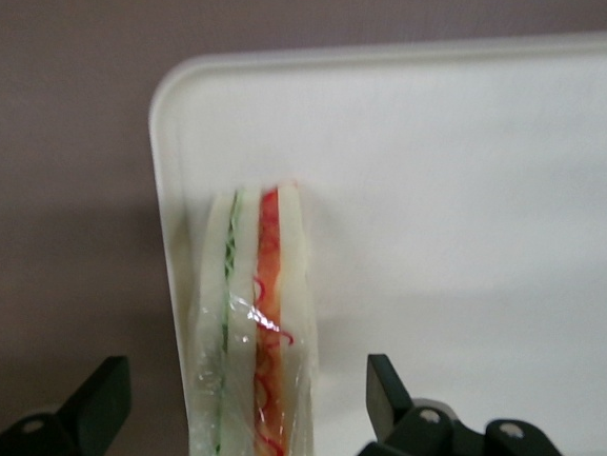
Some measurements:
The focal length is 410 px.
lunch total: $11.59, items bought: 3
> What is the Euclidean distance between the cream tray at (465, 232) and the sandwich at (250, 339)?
around 13.8 centimeters
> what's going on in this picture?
A wrapped sandwich with red and green filling sits on a white tray, with two black gripper fingers at the bottom of the view.
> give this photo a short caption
wrapped sandwich on a white tray
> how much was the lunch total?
$11.59
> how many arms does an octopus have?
An octopus has eight arms.
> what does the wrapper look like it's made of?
clear plastic
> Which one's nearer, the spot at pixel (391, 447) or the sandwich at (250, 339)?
the spot at pixel (391, 447)
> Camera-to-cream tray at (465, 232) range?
around 23.4 centimeters
